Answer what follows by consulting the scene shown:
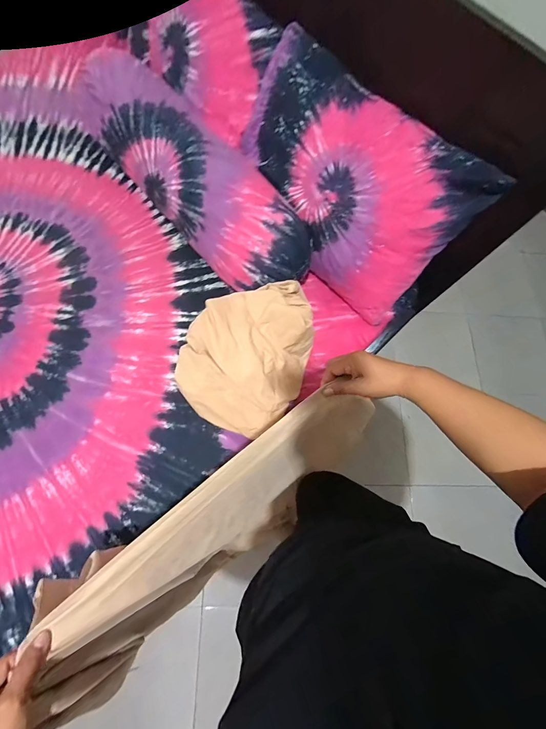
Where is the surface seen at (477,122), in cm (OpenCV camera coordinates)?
(45.9, -54.3, 69.3)

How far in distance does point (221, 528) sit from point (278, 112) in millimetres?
983

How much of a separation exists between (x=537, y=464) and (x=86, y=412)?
859 mm

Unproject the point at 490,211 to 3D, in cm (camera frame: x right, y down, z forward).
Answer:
(54.6, -38.3, 77.4)

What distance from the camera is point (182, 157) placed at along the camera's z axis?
2.554ft

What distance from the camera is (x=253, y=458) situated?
17.61 inches

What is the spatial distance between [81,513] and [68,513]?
2.7cm

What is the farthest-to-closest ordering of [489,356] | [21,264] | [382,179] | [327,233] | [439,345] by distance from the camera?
[489,356], [439,345], [21,264], [327,233], [382,179]

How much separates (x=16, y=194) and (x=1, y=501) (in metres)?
0.899

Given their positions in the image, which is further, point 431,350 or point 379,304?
point 431,350

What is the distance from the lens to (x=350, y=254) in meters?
0.790

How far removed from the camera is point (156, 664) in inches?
48.58

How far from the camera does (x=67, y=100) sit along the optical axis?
42.59 inches

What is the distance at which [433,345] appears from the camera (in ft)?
4.581

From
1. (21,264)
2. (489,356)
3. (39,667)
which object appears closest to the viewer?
(39,667)

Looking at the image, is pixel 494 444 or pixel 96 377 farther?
pixel 96 377

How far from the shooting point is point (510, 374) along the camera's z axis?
1.723 metres

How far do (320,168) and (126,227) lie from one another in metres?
0.603

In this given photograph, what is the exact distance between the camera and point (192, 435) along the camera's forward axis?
76.1 cm

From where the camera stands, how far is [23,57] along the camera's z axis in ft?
3.675

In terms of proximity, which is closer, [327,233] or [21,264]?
[327,233]

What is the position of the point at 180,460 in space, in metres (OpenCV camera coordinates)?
(-0.222, 0.229, 0.742)

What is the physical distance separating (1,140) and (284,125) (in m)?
0.968
